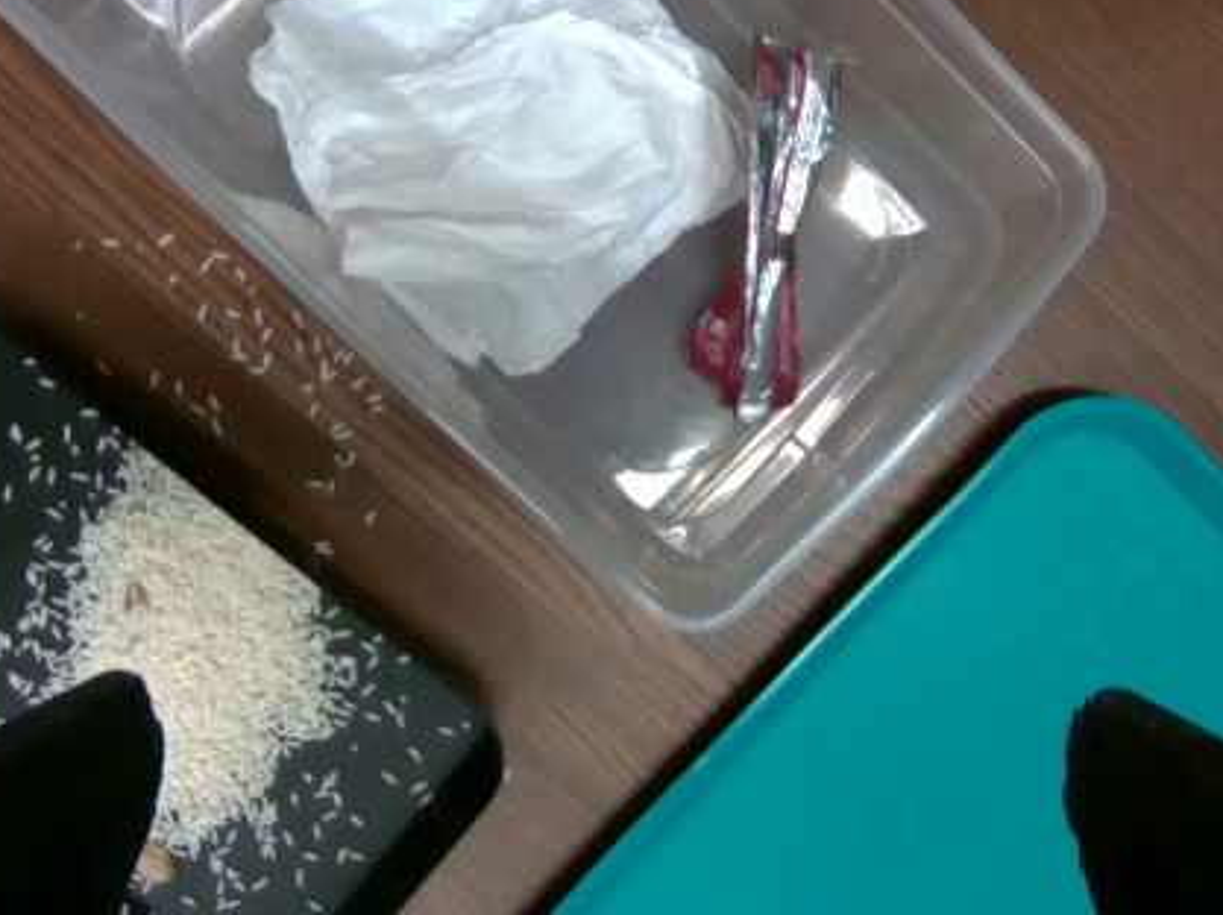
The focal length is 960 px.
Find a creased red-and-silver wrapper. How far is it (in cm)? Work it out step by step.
Position in the image: (743, 347)
Endpoints: (738, 413), (787, 53)
Size in pixels = √((787 − 738)² + (413 − 53)²) = 363 px
True size ≈ 12.3 cm
Distance = focal length × true size ÷ size in pixels = 960 × 12.3 ÷ 363 = 32.5 cm
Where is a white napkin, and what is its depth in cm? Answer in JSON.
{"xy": [514, 124], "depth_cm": 32.8}
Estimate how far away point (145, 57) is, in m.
0.352
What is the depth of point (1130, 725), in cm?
8.6
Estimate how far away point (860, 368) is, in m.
0.375
